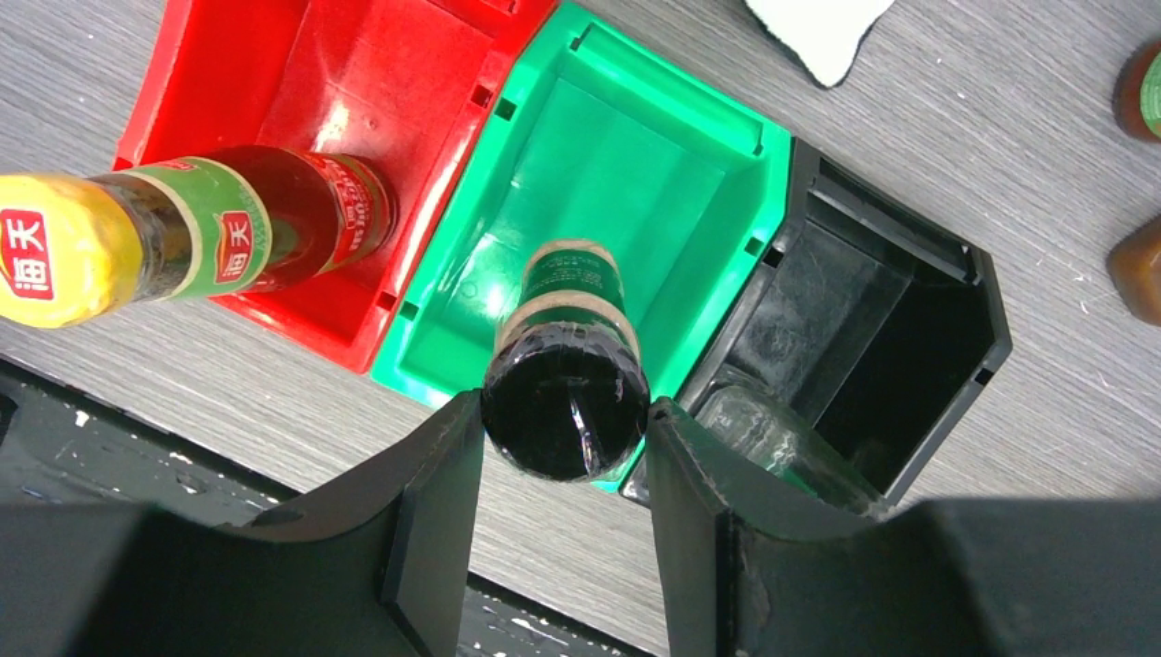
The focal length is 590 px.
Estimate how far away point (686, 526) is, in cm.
9.6
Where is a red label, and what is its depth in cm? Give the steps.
Position in the image: (236, 242)
Edge pixels: (232, 281), (237, 211)
Size in pixels = sqrt((237 - 232)^2 + (281 - 211)^2) = 70 px
Real size: about 2.0 cm
Distance = focal length * real size / size in pixels = 590 * 2.0 / 70 = 16.9 cm
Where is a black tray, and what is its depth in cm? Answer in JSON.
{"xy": [864, 327], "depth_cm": 33.1}
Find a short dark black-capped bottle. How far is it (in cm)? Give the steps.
Position in the image: (566, 386)
Edge pixels: (496, 347), (643, 373)
Size in pixels = sqrt((643 - 496)^2 + (373 - 347)^2) = 149 px
Real size: about 3.5 cm
Distance = focal length * real size / size in pixels = 590 * 3.5 / 149 = 13.9 cm
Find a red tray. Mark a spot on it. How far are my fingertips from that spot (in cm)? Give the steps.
Where the fingertips would meet: pixel (561, 407), depth: about 14.9 cm
Red tray: pixel (340, 75), depth: about 29.0 cm
Ahead = object depth - fingertip depth = 29.0 - 14.9 = 14.1 cm
Right of the fingertips: about -11.2 cm
Down from the fingertips: about -14.6 cm
Distance = sqrt(ahead^2 + right^2 + down^2) = sqrt(14.1^2 + (-11.2)^2 + (-14.6)^2) = 23.2 cm
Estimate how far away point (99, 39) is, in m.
0.285
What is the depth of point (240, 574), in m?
0.045
